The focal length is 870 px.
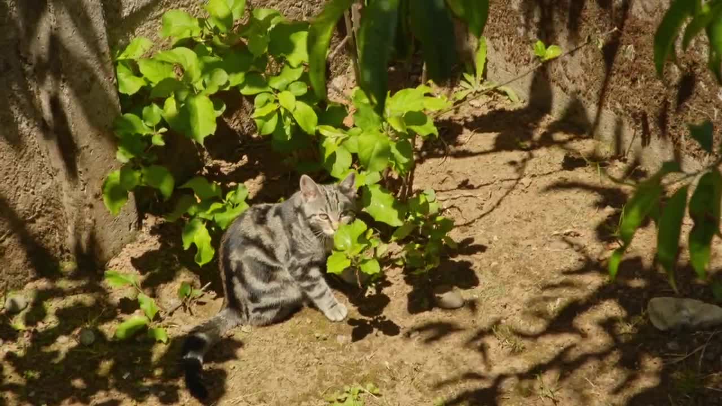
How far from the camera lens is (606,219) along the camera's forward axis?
17.8 feet

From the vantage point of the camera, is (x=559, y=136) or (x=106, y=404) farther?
(x=559, y=136)

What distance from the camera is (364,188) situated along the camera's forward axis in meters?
5.30

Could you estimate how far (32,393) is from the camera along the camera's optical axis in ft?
15.8

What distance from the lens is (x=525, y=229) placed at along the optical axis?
5.50 meters

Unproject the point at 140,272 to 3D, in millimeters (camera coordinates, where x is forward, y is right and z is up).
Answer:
(5582, -1418, -449)

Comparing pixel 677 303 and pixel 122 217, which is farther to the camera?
pixel 122 217

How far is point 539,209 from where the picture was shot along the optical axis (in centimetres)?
562

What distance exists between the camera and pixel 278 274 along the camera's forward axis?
539 cm

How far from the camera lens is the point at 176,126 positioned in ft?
16.4

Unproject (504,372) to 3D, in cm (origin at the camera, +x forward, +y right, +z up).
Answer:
(466, 77, -91)

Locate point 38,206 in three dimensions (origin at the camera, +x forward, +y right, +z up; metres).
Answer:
(5.27, -1.96, -0.02)

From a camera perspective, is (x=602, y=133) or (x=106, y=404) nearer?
(x=106, y=404)

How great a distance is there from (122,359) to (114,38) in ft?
6.37

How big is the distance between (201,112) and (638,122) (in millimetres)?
2781

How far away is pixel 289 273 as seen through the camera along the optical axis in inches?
213

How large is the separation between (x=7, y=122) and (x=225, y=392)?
1955 mm

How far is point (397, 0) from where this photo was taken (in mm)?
1644

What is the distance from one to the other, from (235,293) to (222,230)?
21.2 inches

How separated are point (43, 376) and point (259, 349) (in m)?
1.23

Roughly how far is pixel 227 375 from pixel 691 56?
3.26 m
